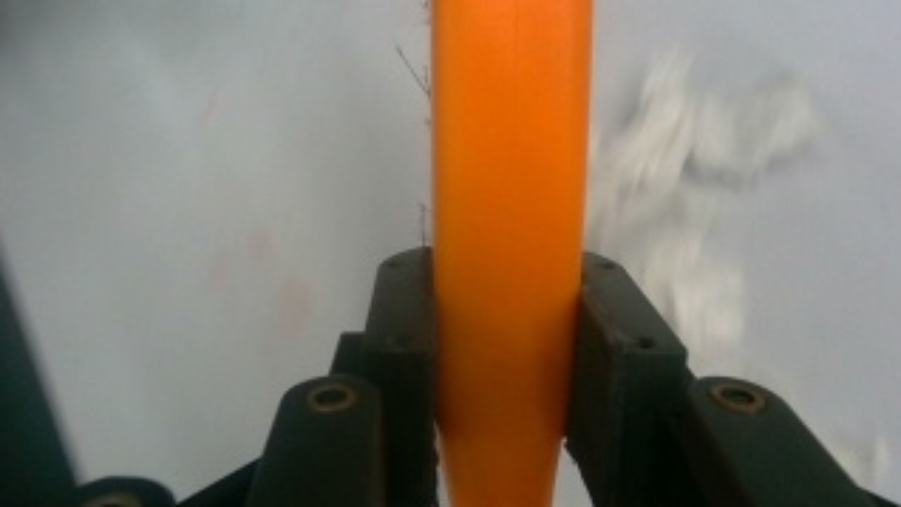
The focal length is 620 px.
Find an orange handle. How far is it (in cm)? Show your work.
Pixel: (508, 109)
Edges: (432, 266), (579, 266)
Apparent span = 579 - 432 = 147 px
Real span ≈ 2.1 cm
Distance from the camera = focal length · real span / apparent span = 620 · 2.1 / 147 = 8.9 cm
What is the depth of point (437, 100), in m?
0.086
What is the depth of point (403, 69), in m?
0.273
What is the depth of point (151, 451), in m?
0.242
